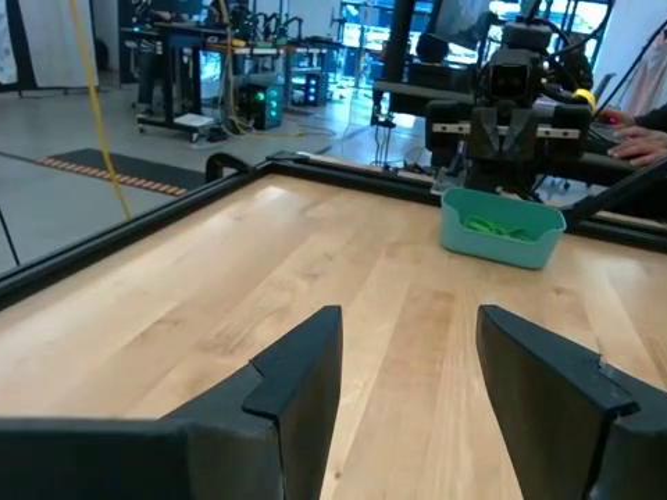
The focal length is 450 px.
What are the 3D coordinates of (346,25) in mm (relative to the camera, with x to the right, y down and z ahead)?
(150, -2441, 4910)

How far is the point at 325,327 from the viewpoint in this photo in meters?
0.092

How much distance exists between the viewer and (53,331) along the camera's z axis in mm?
360

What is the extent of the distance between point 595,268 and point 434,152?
263 mm

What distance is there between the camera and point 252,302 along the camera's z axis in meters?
0.421

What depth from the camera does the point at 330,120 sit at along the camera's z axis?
17.839 feet

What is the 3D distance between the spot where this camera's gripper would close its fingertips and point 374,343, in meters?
0.277

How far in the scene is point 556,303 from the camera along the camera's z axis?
470mm

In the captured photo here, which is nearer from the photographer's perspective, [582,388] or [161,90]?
[582,388]

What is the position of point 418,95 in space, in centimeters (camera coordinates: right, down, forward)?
(20.2, -36.4, 104.9)

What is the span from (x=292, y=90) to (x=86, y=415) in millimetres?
5389

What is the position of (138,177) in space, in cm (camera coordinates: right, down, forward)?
(-141.8, -53.2, 340.7)

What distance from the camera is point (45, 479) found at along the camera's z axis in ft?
0.125

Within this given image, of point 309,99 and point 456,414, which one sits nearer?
point 456,414

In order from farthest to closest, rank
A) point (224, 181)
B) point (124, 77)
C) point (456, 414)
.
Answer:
point (124, 77)
point (224, 181)
point (456, 414)

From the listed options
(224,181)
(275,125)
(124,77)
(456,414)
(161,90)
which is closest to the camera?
(456,414)

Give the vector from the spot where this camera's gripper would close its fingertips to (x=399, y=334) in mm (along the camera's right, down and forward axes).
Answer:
(40, 54, 288)

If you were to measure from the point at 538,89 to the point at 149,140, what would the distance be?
4382 mm

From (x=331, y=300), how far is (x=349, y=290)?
0.028m

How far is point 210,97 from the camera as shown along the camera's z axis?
4.882 meters

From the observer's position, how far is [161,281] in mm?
441

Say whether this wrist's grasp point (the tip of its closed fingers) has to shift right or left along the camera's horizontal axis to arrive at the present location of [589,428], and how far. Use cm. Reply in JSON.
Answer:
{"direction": "right", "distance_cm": 1.7}

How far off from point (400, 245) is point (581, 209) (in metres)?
0.312

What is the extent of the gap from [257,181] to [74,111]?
5310 mm

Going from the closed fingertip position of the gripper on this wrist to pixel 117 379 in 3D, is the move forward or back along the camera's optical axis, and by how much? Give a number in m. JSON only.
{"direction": "forward", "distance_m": 0.209}

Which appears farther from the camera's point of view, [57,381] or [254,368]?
[57,381]

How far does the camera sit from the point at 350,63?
5196 millimetres
